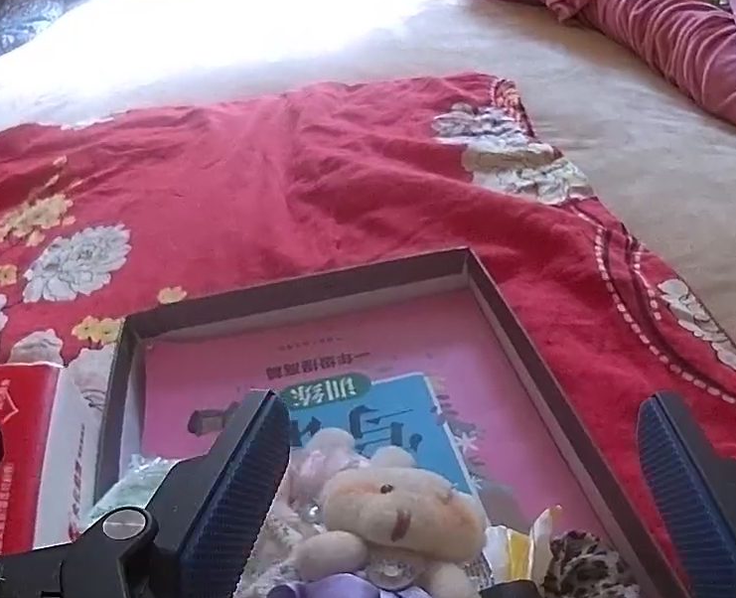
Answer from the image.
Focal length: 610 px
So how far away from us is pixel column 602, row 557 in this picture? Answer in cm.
Roughly 21.9 centimeters from the viewpoint.
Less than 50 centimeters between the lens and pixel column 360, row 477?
Yes.
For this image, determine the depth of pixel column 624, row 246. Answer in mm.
About 399 millimeters from the camera.
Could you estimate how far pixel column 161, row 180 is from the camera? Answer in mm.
Maybe 573 millimeters.
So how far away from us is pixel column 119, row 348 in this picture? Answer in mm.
343 millimeters, roughly.
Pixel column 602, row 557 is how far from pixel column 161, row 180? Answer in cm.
About 51.0 centimeters apart.
